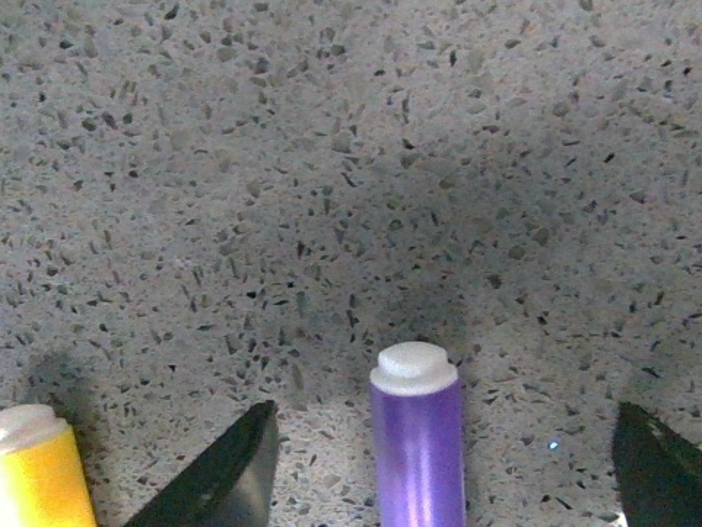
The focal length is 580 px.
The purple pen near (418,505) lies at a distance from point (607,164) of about 6.5 centimeters.
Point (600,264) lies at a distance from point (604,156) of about 1.8 centimeters.
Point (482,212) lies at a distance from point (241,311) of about 4.7 centimeters.
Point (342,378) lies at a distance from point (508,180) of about 4.6 centimeters.
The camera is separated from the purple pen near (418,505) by 9.4 centimeters.
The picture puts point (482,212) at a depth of 9.9 centimeters.
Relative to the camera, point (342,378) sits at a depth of 10.7 centimeters.
